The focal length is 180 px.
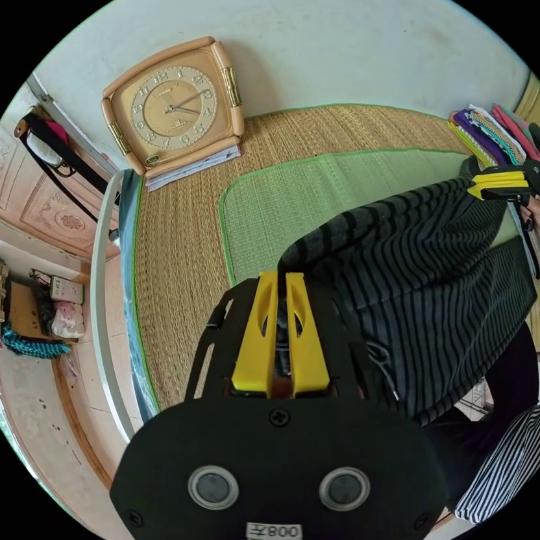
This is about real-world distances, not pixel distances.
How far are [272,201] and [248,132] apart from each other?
305 millimetres

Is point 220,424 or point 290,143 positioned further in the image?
point 290,143

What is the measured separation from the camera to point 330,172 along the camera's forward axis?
1.362 ft

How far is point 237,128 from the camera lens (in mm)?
426

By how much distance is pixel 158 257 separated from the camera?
410 mm

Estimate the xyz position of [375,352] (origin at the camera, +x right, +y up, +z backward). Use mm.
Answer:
(195, -151, -282)

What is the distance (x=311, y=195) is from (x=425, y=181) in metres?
0.369

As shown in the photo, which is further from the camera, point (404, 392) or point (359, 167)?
point (359, 167)

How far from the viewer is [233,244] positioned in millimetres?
393

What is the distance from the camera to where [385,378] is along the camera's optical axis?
0.867ft

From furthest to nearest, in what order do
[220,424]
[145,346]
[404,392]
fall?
[145,346], [404,392], [220,424]

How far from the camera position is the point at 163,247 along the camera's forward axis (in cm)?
41.6

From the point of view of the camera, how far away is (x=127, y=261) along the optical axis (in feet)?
1.378

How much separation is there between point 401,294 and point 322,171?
0.347 metres

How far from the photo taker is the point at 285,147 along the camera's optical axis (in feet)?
1.501

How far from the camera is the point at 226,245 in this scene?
15.52 inches

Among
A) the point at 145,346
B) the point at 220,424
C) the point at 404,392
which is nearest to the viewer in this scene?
the point at 220,424

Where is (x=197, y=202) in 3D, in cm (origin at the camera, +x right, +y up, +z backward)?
(-18.9, 17.8, -44.1)

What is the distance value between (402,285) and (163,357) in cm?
53.0

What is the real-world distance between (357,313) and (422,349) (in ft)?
0.554

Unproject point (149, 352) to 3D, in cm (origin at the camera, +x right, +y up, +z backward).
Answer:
(-28.6, -18.8, -34.7)

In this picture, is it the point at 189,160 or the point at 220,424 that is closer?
the point at 220,424

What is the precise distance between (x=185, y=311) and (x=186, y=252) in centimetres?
13.6
